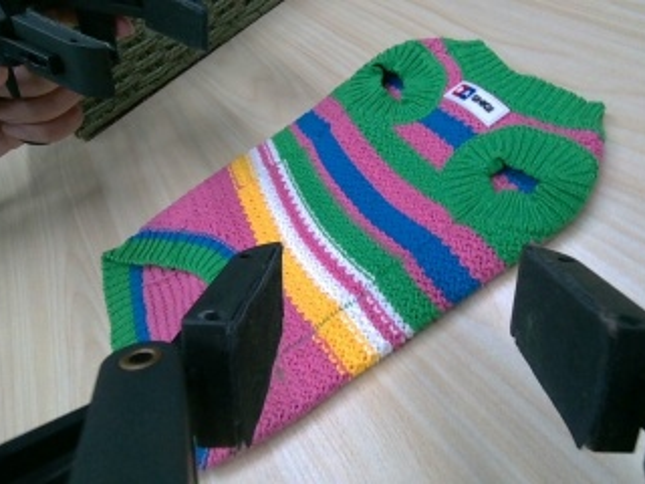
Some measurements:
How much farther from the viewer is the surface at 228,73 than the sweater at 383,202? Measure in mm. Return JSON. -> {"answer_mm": 147}
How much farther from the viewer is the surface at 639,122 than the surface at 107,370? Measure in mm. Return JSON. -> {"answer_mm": 123}
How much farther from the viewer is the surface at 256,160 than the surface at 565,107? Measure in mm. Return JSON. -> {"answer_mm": 73}
